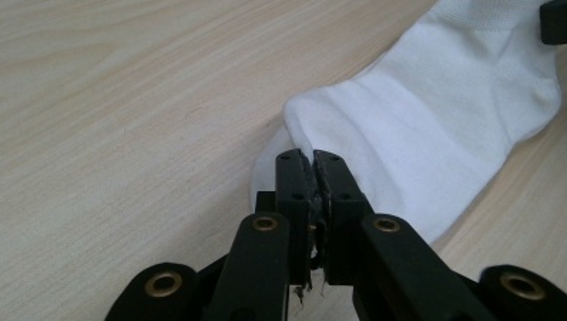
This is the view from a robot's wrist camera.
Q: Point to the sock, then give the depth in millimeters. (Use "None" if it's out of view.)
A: (419,124), 165 millimeters
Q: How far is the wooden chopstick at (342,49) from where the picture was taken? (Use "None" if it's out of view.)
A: None
